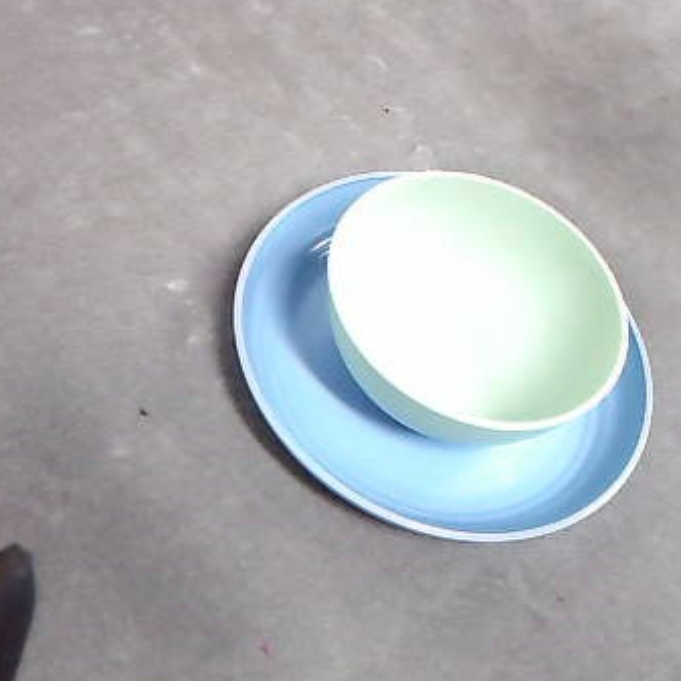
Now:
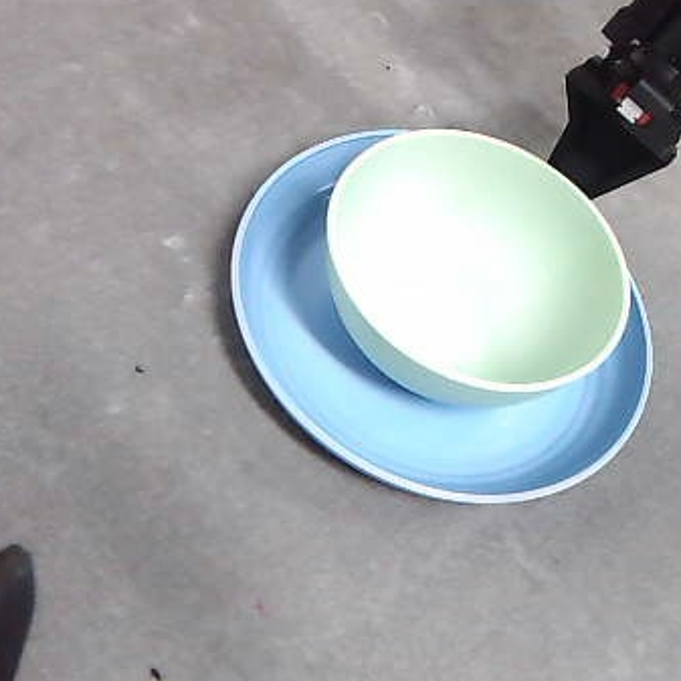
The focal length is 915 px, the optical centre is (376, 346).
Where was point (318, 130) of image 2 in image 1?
[318, 173]
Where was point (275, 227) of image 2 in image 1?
[277, 269]
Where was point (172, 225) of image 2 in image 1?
[176, 269]
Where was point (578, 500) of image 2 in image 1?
[582, 536]
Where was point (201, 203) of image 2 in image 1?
[203, 246]
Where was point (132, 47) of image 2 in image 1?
[135, 95]
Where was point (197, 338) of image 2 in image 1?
[200, 380]
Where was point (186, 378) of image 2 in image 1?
[190, 420]
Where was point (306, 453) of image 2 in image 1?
[309, 493]
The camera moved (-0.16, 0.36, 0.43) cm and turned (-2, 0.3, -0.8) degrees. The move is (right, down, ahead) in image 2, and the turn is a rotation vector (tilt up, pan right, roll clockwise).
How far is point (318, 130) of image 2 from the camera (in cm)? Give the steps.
In image 1: (318, 173)
Lens distortion: small
Without the rotation = (318, 173) rotated by (2, -0.3, 0.8) degrees = (315, 139)
Disparity in y = 139 - 130 = 9 px, too small to triangulate
Depth ~ 48.6 cm
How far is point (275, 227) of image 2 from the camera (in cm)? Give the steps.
In image 1: (277, 269)
Lens distortion: small
Without the rotation = (277, 269) rotated by (2, -0.3, 0.8) degrees = (273, 235)
Disparity in y = 235 - 227 = 8 px, too small to triangulate
Depth ~ 42.2 cm
